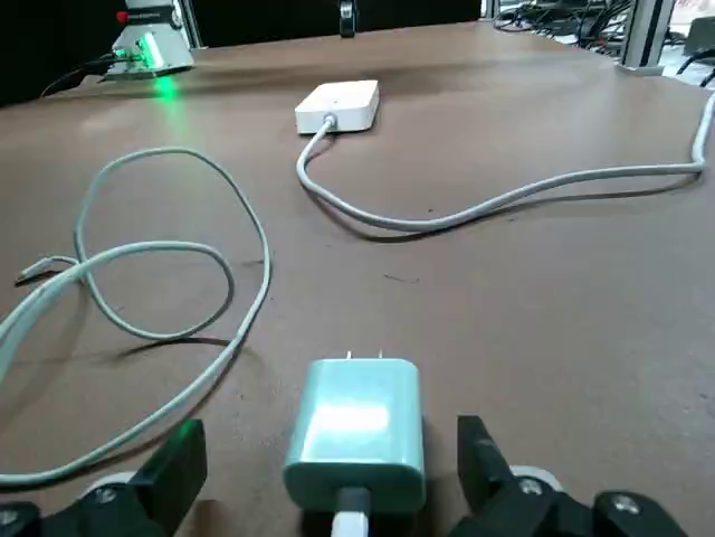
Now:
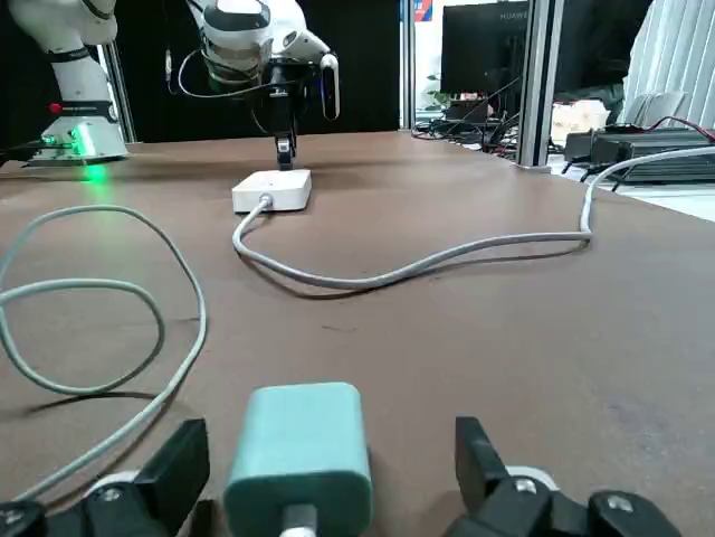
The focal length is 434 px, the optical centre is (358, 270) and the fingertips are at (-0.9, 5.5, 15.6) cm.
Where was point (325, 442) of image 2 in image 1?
[378, 429]
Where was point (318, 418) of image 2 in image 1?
[373, 401]
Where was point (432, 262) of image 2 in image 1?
[509, 200]
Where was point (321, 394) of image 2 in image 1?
[377, 373]
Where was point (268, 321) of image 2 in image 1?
[331, 267]
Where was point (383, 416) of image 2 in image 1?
[442, 384]
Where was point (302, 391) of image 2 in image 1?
[359, 366]
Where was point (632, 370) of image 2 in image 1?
out of view
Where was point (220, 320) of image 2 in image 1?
[284, 264]
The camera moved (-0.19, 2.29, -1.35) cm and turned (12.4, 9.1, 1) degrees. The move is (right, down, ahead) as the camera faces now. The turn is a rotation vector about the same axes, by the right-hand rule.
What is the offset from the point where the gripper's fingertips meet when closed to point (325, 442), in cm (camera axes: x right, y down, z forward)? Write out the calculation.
Match in image 1: (378, 429)
Lens distortion: small
With the camera's turn undone = (378, 429) rotated by (-12.4, -9.1, -1) degrees = (311, 548)
Disparity in y = 548 - 442 = 106 px
Pixels from centre = 548 - 270 = 278 px
Depth = (focal length * move down - pixels from centre * move ahead) / disparity = (434 * 2.29 - 278 * (-1.35)) / 106 = (993.86 - (-375.3)) / 106 = 1369.16 / 106 = 12.9 cm
Right of the camera = (x - centre x) * depth / focal length = (325 - 358) * 12.9 / 434 = -1.0 cm
Down from the camera = (y - centre y) * depth / focal length = (442 - 270) * 12.9 / 434 = 5.1 cm
From the fingertips = (right, down, depth) - fingertips = (-1.0, 5.1, 12.9) - (-0.9, 5.5, 15.6) = (-0.1, -0.4, -2.7) cm
Between the fingers? maybe
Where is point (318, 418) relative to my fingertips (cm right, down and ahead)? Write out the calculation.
Match in image 1: (373, 401)
Lens distortion: small
With the camera's turn undone = (373, 401) rotated by (-12.4, -9.1, -1) degrees = (305, 514)
Disparity in y = 514 - 418 = 96 px
Pixels from centre = 514 - 270 = 244 px
Depth = (focal length * move down - pixels from centre * move ahead) / disparity = (434 * 2.29 - 244 * (-1.35)) / 96 = (993.86 - (-329.4)) / 96 = 1323.26 / 96 = 13.8 cm
Right of the camera = (x - centre x) * depth / focal length = (318 - 358) * 13.8 / 434 = -1.3 cm
Down from the camera = (y - centre y) * depth / focal length = (418 - 270) * 13.8 / 434 = 4.7 cm
From the fingertips = (right, down, depth) - fingertips = (-1.3, 4.7, 13.8) - (-0.9, 5.5, 15.6) = (-0.4, -0.8, -1.8) cm
Between the fingers? yes
